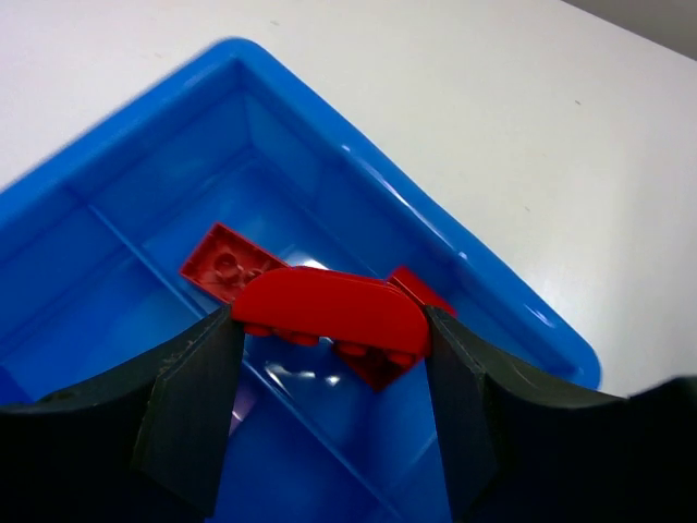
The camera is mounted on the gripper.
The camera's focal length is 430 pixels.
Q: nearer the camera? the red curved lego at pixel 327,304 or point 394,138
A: The red curved lego at pixel 327,304, it seems.
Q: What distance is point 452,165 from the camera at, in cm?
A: 26.5 centimetres or so.
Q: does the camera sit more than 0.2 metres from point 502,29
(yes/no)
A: Yes.
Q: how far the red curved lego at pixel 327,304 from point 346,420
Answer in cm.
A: approx 10.9 centimetres
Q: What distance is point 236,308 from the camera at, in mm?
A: It's 127 millimetres away.
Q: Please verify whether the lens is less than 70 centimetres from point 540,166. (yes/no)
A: Yes.
